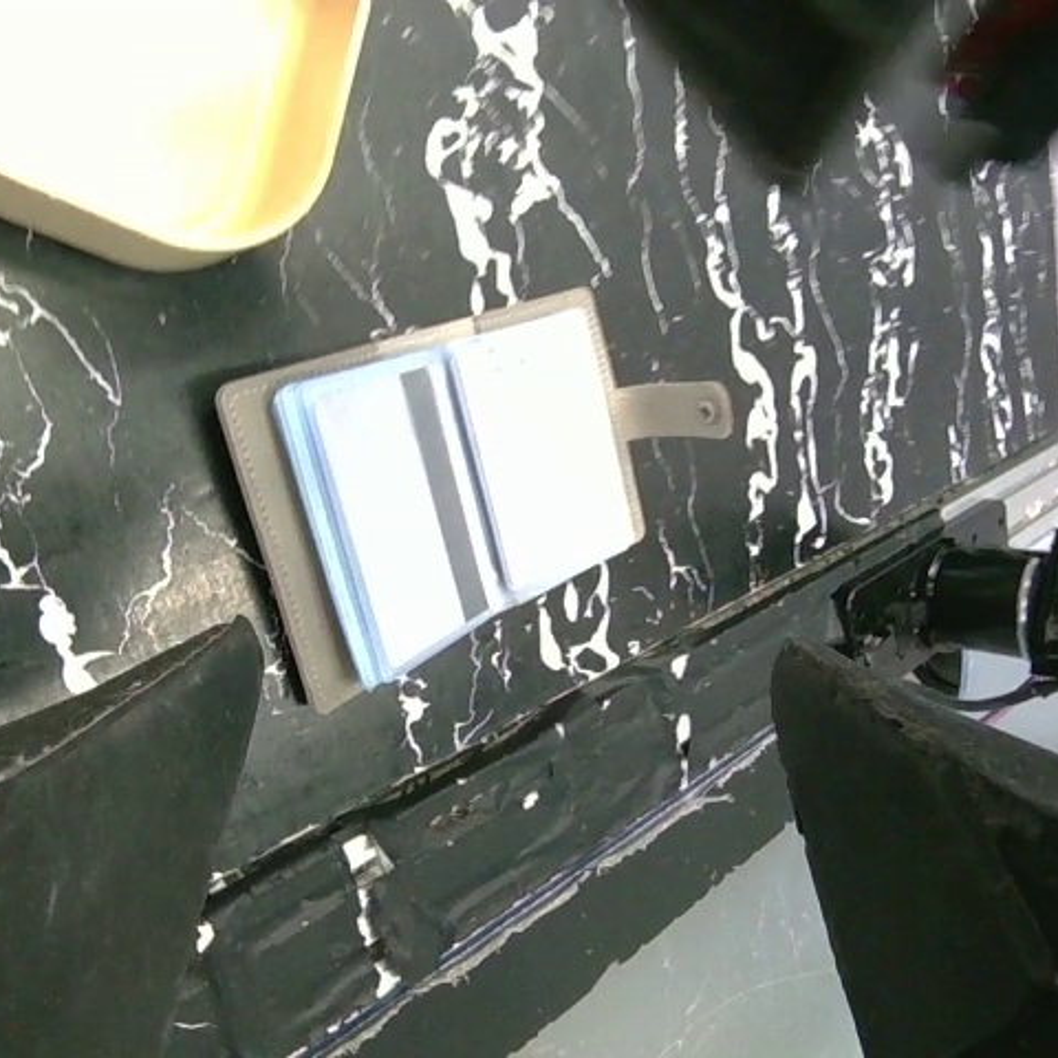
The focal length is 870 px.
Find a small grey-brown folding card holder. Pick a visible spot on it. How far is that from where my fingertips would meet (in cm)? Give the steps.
Where the fingertips would meet: pixel (511, 646), depth ~ 14.9 cm
Small grey-brown folding card holder: pixel (437, 474), depth ~ 28.0 cm
Forward = object depth - fingertip depth = 28.0 - 14.9 = 13.1 cm
Right of the fingertips ~ -2.5 cm
Down from the fingertips ~ -3.9 cm
Straight-line distance = sqrt(forward**2 + right**2 + down**2) = sqrt(13.1**2 + (-2.5)**2 + (-3.9)**2) = 13.9 cm
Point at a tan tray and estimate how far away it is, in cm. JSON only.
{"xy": [157, 133], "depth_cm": 22.9}
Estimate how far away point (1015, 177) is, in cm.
57.2
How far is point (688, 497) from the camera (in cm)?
38.2
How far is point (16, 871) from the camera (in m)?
0.079
